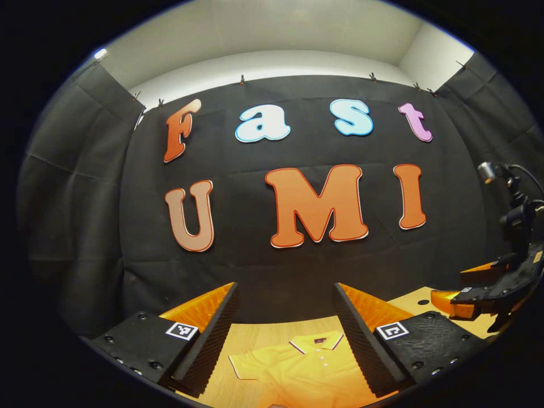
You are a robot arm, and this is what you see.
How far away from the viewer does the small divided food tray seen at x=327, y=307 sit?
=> small divided food tray not found
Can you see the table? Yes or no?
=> yes
